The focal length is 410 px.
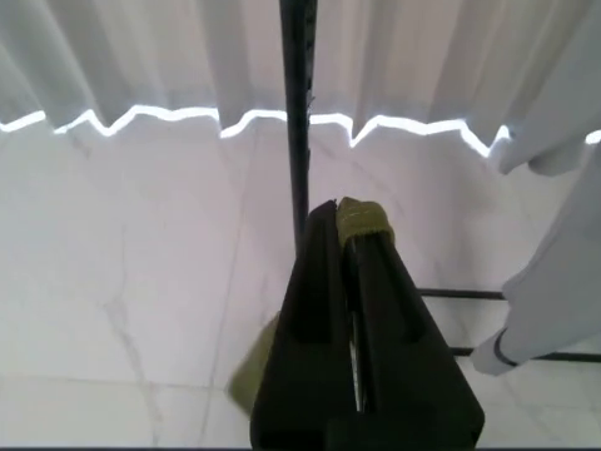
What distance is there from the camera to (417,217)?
3.736 feet

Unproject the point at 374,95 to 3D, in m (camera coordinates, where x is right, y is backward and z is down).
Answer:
(0.234, -1.282, -0.408)

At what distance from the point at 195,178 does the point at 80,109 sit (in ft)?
1.651

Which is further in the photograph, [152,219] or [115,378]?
[152,219]

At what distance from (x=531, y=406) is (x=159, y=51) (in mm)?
1335

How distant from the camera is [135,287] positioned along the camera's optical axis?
1.011 metres

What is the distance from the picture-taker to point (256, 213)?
1.143 meters

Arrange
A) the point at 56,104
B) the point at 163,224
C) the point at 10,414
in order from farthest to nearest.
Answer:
the point at 56,104
the point at 163,224
the point at 10,414

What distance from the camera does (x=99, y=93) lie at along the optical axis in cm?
128.0

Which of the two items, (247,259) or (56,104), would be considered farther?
(56,104)

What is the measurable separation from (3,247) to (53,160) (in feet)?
1.036

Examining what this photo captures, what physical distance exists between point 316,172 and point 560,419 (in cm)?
85.3

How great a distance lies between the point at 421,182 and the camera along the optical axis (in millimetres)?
1214

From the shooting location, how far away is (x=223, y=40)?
115.9cm

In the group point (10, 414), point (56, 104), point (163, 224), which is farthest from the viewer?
point (56, 104)

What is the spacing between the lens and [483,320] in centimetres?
95.9

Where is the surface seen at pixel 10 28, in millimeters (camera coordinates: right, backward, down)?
(-796, -1112, -542)

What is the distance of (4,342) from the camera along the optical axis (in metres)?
0.930

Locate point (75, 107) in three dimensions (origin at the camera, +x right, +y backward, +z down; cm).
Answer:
(-74.2, -133.9, -39.0)

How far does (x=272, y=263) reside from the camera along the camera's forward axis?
3.449 feet

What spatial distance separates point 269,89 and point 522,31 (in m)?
0.740

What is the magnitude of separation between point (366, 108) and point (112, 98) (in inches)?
32.21

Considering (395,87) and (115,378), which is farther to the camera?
(395,87)
